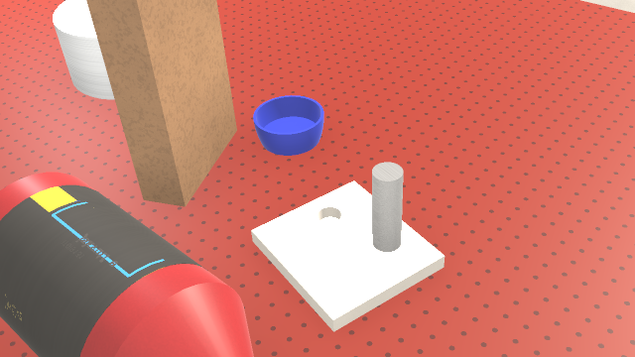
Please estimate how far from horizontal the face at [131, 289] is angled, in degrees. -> around 6 deg
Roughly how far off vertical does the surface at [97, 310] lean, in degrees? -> around 62 deg
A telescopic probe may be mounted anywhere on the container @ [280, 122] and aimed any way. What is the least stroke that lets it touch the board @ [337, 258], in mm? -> around 46 mm
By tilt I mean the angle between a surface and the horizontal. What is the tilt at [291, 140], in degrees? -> around 85 deg
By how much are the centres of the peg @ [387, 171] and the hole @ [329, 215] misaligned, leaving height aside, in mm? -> around 36 mm
